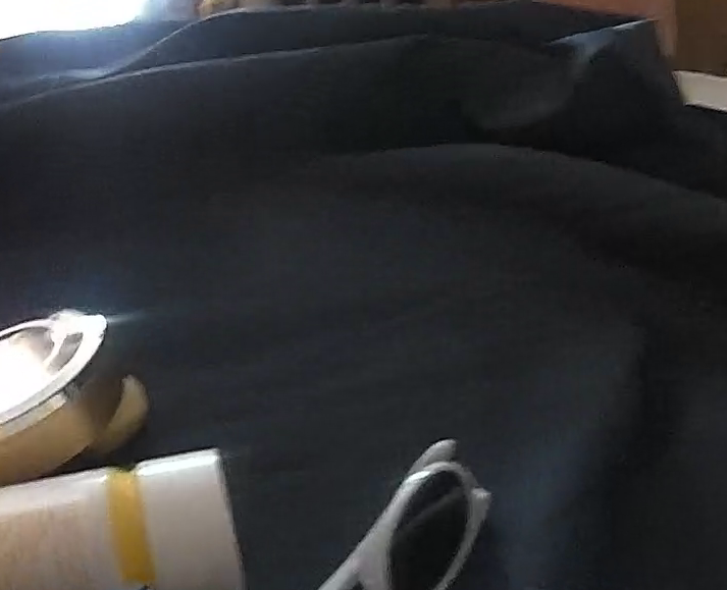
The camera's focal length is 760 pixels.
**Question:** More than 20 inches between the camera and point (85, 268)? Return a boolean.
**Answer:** False

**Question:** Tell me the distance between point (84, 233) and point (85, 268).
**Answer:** About 1.2 inches.

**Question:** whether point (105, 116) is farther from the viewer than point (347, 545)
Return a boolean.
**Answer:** True

